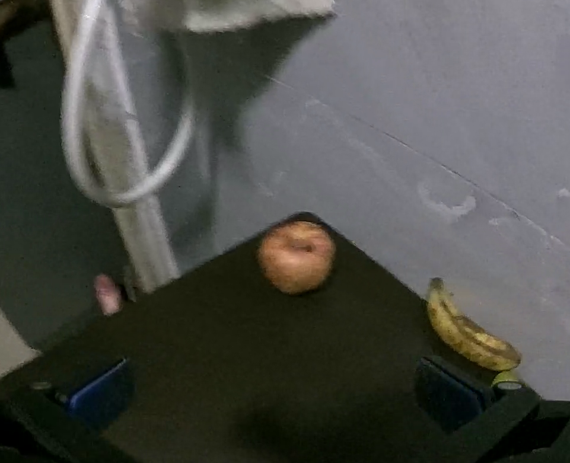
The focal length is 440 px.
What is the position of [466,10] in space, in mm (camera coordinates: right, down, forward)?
(116, -143, 241)

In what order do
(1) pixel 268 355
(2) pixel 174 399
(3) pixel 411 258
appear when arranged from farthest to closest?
(3) pixel 411 258
(1) pixel 268 355
(2) pixel 174 399

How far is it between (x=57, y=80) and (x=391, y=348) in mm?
848

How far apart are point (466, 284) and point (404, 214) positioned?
8.2cm

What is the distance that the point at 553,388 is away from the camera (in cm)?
30.4

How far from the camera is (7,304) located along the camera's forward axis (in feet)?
3.26

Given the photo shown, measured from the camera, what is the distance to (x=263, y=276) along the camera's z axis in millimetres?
429

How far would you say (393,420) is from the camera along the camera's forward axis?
31.6 centimetres

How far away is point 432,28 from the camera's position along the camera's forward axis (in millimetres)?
268

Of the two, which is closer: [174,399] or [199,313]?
[174,399]

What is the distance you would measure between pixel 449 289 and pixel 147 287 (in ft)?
2.09

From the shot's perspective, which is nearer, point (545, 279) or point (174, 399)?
point (545, 279)

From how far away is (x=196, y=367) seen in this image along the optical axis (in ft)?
1.16

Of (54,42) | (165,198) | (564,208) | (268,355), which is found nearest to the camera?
(564,208)

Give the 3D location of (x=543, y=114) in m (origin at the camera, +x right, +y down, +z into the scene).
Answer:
(0.159, -0.074, 0.233)

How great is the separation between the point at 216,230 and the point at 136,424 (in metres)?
0.49

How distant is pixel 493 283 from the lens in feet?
1.06

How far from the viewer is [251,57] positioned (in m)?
0.45

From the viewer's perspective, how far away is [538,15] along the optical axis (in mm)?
203

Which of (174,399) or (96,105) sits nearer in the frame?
(174,399)

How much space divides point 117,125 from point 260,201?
9.05 inches

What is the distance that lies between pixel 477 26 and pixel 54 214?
1.00m

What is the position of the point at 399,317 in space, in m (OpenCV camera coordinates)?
(0.106, 0.078, 0.391)
